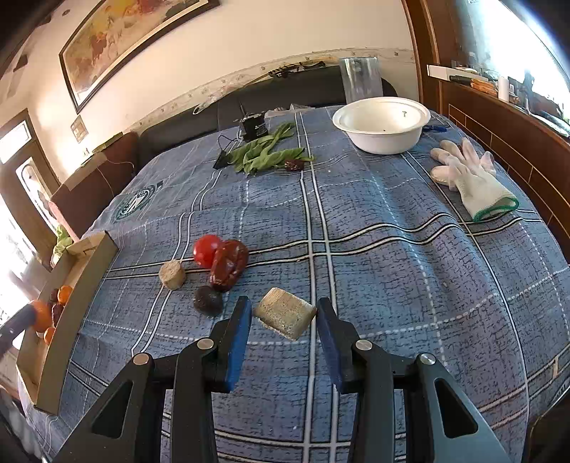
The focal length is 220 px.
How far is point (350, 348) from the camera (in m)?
0.073
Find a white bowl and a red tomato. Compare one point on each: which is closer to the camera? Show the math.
White bowl: pixel (384, 124), depth ≈ 29.3 cm
Red tomato: pixel (205, 248), depth ≈ 19.0 cm
Depths: 19.0 < 29.3
Answer: red tomato
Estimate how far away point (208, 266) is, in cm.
19.2
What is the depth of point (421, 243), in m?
0.156
